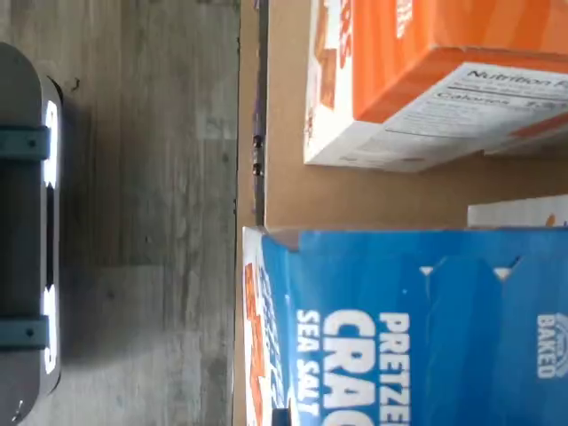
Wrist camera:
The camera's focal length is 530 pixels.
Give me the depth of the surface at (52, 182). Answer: about 728 millimeters
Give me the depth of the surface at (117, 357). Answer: about 1010 millimeters
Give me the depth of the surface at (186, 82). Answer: about 1044 millimeters
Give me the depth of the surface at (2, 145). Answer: about 657 millimeters
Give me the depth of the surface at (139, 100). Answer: about 1031 millimeters
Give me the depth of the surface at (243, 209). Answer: about 986 millimeters
